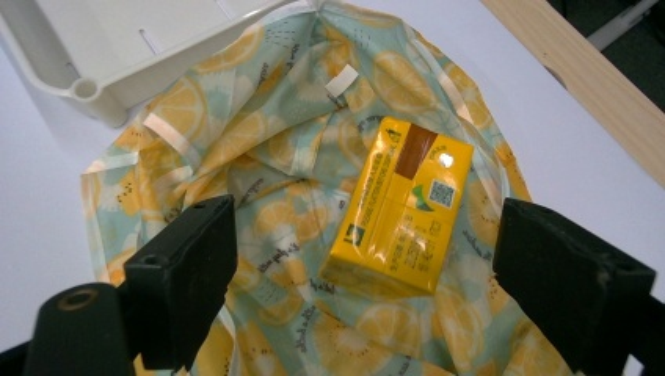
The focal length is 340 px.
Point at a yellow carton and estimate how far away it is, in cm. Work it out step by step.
Position in the image: (403, 204)
Edge pixels: (355, 191), (452, 227)
Apparent size = √((452 - 355)² + (227 - 191)²) = 103 px
Physical size ≈ 3.9 cm
Distance = focal length × physical size / apparent size = 340 × 3.9 / 103 = 12.9 cm
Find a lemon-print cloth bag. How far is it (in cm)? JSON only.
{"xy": [259, 157], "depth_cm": 22.2}
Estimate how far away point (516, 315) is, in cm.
21.7
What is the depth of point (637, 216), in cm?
26.4
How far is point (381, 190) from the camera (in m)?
0.130
